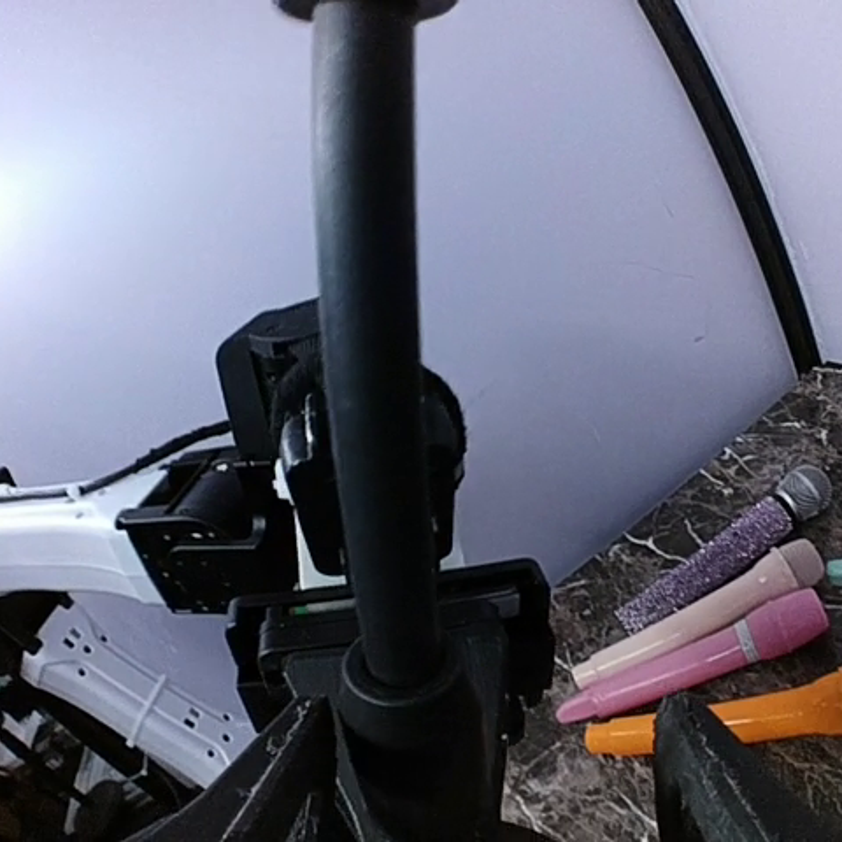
> If this photo were printed and then turned round through a half circle, which side would the pink microphone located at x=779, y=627 be on, left or right?
left
> Which way should the gripper drift, left or right, to bump into the pink microphone?
right
